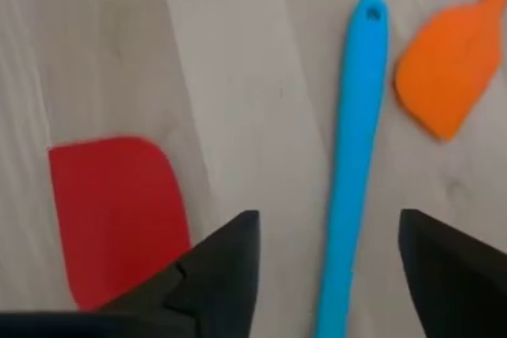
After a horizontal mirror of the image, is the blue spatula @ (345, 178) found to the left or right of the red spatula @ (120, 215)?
left
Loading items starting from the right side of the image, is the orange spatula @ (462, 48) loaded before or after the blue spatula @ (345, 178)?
before
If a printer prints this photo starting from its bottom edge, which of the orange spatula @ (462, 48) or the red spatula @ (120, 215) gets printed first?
the red spatula
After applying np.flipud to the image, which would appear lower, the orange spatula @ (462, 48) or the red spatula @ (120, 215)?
the orange spatula
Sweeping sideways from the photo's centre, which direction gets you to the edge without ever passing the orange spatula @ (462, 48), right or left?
left
